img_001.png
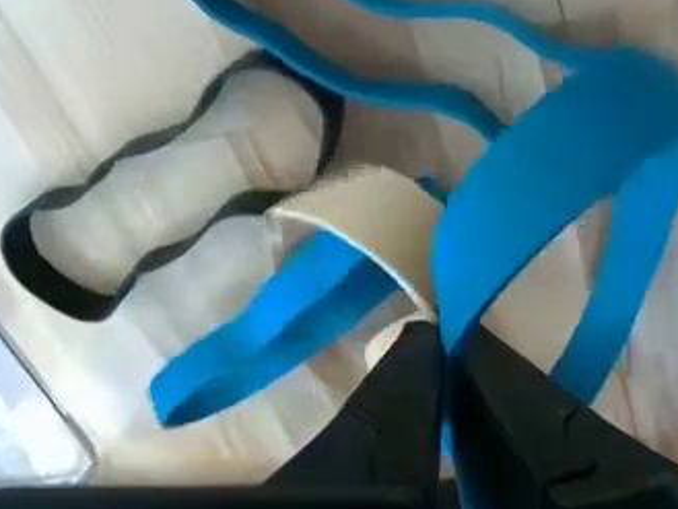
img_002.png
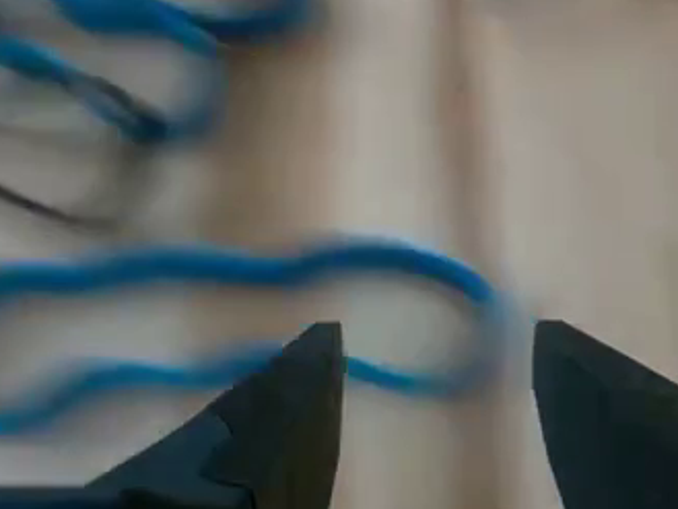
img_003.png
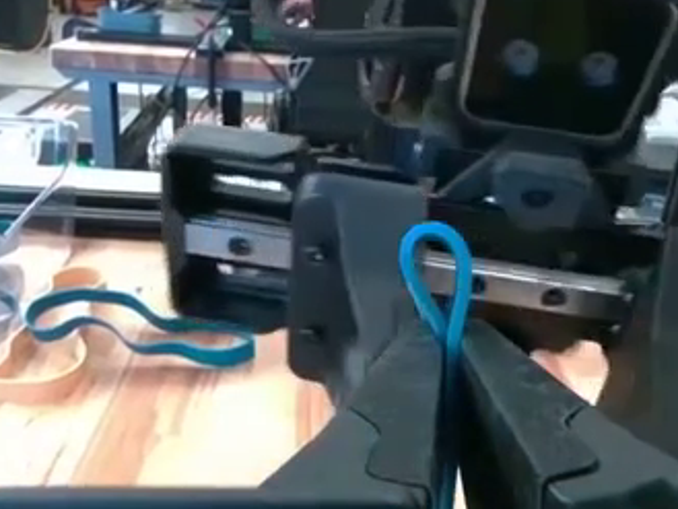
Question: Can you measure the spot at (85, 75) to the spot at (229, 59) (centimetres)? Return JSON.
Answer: {"result_cm": 32.7}

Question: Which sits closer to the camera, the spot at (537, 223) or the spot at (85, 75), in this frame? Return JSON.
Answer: {"result": "spot at (537, 223)"}

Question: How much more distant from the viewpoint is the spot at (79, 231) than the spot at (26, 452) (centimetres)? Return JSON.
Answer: {"result_cm": 24.4}

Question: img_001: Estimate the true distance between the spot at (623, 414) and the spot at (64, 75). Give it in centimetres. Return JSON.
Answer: {"result_cm": 22.6}

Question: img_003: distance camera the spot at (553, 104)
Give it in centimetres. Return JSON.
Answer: {"result_cm": 15.7}

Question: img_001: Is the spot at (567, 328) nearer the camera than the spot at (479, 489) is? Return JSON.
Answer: {"result": false}

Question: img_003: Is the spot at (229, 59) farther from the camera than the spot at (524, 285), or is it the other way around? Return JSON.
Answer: {"result": "spot at (229, 59)"}

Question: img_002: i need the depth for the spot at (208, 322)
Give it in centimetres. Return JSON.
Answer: {"result_cm": 18.5}

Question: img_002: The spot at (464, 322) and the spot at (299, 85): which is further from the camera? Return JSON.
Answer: {"result": "spot at (299, 85)"}

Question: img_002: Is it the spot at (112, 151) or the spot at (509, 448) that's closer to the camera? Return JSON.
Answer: {"result": "spot at (509, 448)"}

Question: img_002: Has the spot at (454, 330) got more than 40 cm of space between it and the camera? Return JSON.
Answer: {"result": false}

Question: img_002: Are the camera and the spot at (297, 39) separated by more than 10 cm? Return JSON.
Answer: {"result": true}

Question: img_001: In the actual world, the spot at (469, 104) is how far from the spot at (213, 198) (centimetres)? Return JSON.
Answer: {"result_cm": 9.4}

